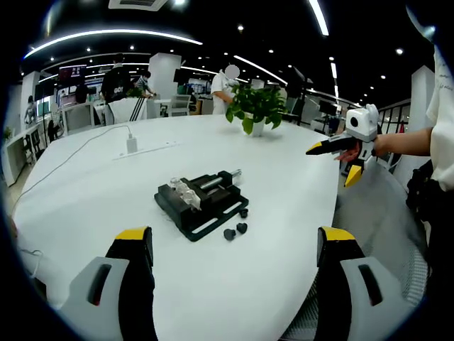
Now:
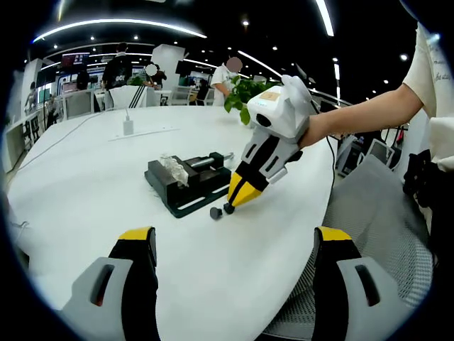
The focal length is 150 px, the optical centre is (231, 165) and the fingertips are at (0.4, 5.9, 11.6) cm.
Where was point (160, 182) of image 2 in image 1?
[173, 208]
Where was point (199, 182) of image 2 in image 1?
[211, 203]
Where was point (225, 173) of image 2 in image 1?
[235, 192]
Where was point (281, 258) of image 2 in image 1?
[292, 271]
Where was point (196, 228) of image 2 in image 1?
[210, 249]
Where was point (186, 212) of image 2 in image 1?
[200, 235]
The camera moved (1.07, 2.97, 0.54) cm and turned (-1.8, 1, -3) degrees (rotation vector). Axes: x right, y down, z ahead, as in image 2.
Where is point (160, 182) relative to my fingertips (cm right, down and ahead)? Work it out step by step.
Match in image 1: (173, 208)
Lens distortion: too large to triangulate
Estimated depth: about 21.1 cm
Right of the camera: about -10.9 cm
Down from the camera: about 2.5 cm
From the fingertips = (right, down, depth) - fingertips = (-10.9, 2.5, 21.1) - (0.4, 5.9, 11.6) = (-11.3, -3.4, 9.5) cm
Between the fingers? no
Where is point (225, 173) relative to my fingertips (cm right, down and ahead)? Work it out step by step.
Match in image 1: (235, 192)
Lens distortion: small
Corrected for the turn = (235, 192) rotated by (1.8, -1, 3) degrees = (231, 187)
Disparity in y = 187 - 173 = 14 px
Pixels from centre = 187 - 165 = 22 px
Depth = (focal length * move down - pixels from centre * move ahead) / disparity = (150 * 2.97 - 22 * 0.54) / 14 = (445.5 - 11.88) / 14 = 433.62 / 14 = 31.0 cm
Right of the camera: about -1.4 cm
Down from the camera: about 1.7 cm
From the fingertips = (right, down, depth) - fingertips = (-1.4, 1.7, 31.0) - (0.4, 5.9, 11.6) = (-1.8, -4.2, 19.4) cm
Between the fingers? no
